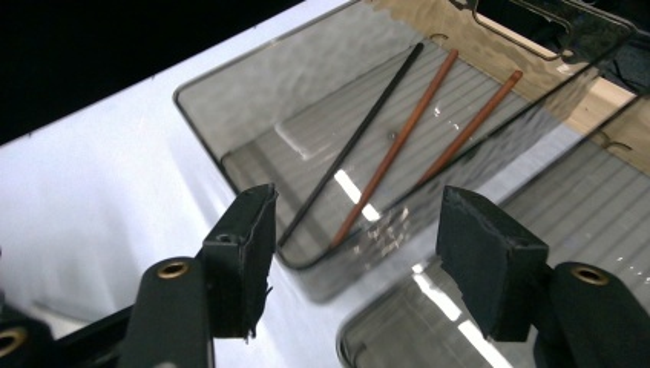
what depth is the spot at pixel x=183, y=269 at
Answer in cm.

6.6 centimeters

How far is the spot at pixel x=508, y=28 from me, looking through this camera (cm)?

27.5 centimeters

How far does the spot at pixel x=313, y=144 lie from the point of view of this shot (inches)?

11.0 inches

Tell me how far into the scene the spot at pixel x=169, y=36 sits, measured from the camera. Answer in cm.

38.1 centimeters

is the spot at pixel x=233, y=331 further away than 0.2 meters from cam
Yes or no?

No

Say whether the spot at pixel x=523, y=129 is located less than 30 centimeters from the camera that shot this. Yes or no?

Yes

